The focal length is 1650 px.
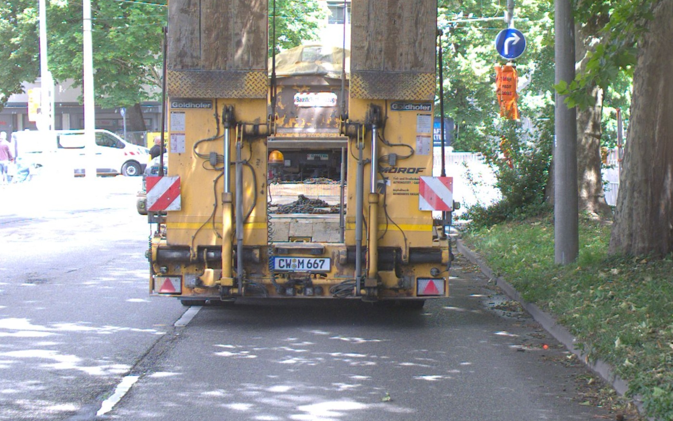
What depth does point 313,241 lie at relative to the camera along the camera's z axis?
1387 centimetres

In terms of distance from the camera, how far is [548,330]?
46.2ft

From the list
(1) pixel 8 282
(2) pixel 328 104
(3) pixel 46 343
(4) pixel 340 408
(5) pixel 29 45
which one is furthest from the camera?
(5) pixel 29 45

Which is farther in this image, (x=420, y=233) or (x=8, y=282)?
(x=8, y=282)

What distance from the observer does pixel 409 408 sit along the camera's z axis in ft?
32.6

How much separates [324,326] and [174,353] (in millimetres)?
2184

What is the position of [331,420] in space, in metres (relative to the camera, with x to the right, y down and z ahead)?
(-0.03, 1.18, 9.39)

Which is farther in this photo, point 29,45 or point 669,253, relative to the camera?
point 29,45

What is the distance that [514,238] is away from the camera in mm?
22847

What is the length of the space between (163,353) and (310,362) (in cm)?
128

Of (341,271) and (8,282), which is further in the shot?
(8,282)

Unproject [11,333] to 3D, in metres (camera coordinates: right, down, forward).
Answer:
(-2.65, 1.00, 13.53)

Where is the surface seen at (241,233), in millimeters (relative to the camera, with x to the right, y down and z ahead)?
(-760, 180, 13177)

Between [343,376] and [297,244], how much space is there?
2.65 m

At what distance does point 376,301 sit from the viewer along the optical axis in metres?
13.3

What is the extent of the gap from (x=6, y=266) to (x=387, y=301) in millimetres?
8841

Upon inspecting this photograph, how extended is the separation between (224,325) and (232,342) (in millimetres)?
1023

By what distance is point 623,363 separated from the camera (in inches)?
430

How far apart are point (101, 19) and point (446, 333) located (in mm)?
47116

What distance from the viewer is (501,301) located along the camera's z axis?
55.0 ft

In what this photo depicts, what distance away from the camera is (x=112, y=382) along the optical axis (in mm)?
10876

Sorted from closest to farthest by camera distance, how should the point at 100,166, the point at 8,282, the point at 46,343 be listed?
the point at 46,343
the point at 8,282
the point at 100,166

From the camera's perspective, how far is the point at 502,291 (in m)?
17.9
